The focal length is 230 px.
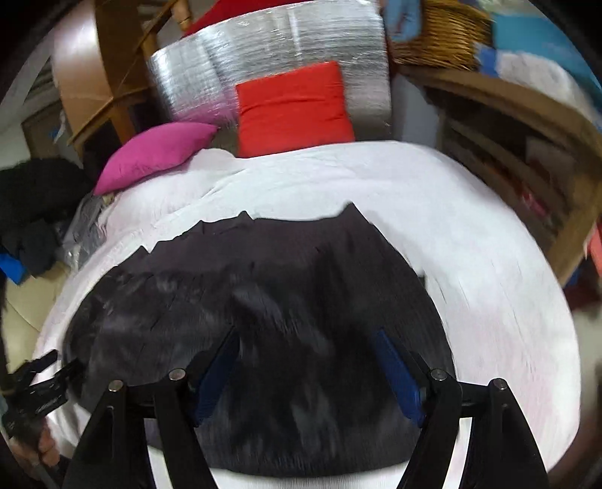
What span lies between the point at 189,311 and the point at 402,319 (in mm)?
207

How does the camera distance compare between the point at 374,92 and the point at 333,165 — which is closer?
the point at 333,165

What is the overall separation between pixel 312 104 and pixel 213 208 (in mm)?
493

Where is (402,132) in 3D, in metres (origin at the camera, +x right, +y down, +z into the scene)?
(0.414, -0.554, 0.799)

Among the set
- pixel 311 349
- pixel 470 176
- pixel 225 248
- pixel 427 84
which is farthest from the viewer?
pixel 427 84

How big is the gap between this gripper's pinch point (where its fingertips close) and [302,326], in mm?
60

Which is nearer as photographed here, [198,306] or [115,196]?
[198,306]

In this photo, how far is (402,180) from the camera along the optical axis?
0.412m

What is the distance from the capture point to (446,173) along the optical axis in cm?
41.3

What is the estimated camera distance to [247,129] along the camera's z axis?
26.94 inches

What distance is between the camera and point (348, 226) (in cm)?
27.0

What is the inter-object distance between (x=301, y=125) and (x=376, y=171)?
35.0 centimetres

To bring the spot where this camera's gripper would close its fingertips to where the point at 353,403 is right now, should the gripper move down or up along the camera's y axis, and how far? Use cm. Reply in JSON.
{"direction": "down", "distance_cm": 6.4}

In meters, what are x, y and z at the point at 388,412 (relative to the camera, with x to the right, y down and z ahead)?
(0.059, 0.106, 0.132)

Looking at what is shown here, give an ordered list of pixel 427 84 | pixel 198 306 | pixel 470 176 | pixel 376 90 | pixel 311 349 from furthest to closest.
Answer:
pixel 376 90 > pixel 427 84 > pixel 470 176 > pixel 198 306 > pixel 311 349

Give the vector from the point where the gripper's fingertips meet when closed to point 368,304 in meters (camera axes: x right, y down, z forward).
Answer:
(0.053, -0.002, 0.062)

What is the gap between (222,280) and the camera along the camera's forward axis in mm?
247

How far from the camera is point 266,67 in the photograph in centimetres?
64.1

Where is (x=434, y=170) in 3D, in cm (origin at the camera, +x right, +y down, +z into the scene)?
(28.8, -20.9, 42.7)

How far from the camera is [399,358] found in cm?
8.4

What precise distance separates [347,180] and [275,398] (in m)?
0.405

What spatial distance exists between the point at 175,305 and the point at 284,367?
15.1 centimetres

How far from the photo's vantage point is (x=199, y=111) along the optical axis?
2.512ft

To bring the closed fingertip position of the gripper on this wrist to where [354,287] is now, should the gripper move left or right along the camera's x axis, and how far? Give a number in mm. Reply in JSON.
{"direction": "right", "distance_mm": 45}

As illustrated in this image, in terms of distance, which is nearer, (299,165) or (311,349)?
(311,349)

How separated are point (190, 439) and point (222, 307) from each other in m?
0.181

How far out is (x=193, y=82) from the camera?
65.4 centimetres
